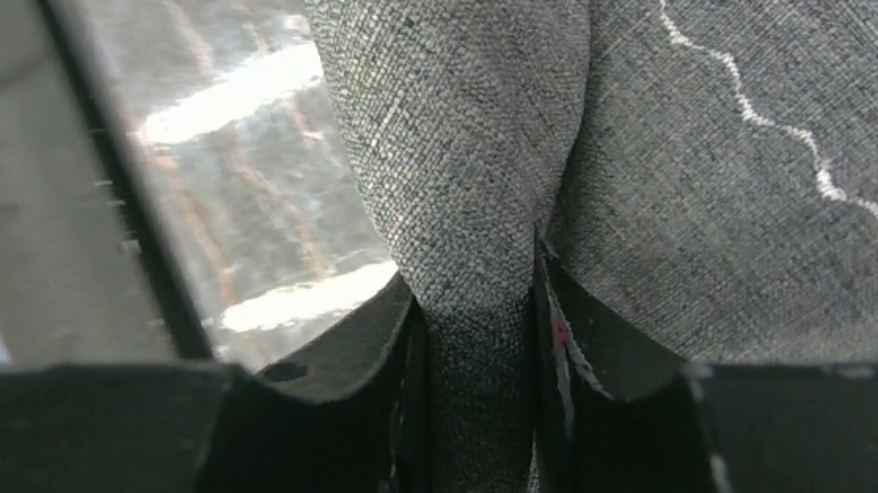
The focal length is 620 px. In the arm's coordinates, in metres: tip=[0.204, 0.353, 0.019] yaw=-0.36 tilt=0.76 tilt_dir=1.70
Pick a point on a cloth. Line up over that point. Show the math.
Cloth: pixel (585, 40)
Where the gripper would land: (500, 245)
Offset right in the picture ≈ 0.024 m
Offset up in the picture ≈ 0.051 m
Picture right, in the arm's axes = (cos(yaw), sin(yaw)) = (cos(-0.36), sin(-0.36)) = (0.936, -0.352)
Picture up, in the arm's axes = (-sin(yaw), cos(yaw)) = (0.352, 0.936)
Move = offset right × picture right + offset up × picture up = 0.024 × (0.936, -0.352) + 0.051 × (0.352, 0.936) = (0.040, 0.039) m
Target = tip + move = (0.204, 0.353) + (0.040, 0.039) = (0.244, 0.392) m
Length of the move = √(0.040² + 0.039²) = 0.056 m
Lined up to begin with (within 0.02 m)? 0.056 ≥ 0.02, so no
